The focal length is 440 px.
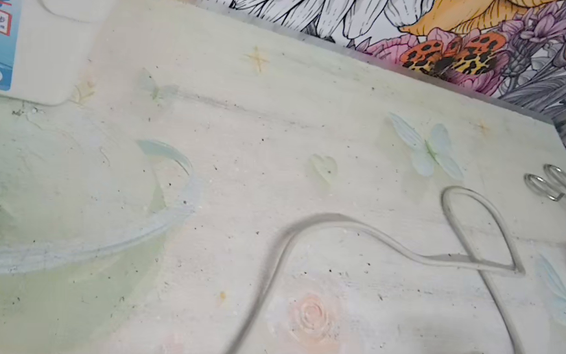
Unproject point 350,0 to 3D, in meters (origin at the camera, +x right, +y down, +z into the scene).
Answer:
(0.074, -0.205, 0.604)

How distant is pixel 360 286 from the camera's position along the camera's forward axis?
441 millimetres

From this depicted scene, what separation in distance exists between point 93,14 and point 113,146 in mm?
118

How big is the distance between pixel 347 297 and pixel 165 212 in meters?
0.187

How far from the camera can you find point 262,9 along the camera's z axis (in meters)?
0.577

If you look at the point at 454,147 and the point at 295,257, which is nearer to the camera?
the point at 295,257

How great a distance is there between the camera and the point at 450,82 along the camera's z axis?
2.607 ft

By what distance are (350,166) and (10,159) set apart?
1.153 ft

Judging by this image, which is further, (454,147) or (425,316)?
(454,147)

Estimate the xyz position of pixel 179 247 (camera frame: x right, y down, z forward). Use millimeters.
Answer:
(-84, 53, 339)

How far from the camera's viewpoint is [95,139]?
1.100ft

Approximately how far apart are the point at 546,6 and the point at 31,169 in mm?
684

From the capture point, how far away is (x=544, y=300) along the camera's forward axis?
0.612 meters

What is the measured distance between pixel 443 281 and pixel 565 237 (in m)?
0.280

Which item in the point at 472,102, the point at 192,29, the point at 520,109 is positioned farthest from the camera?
the point at 520,109

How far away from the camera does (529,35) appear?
0.746 m

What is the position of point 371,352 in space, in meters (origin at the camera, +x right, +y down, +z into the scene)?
(0.071, 0.145, 0.412)

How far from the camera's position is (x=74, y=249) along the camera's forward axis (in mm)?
284

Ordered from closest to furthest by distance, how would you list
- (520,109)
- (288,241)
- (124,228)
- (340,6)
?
(124,228) → (288,241) → (340,6) → (520,109)

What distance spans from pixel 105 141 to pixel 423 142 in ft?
1.366

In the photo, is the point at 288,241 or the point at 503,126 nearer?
the point at 288,241

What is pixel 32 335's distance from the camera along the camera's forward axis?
243 mm

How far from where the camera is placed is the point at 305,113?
1.680 feet
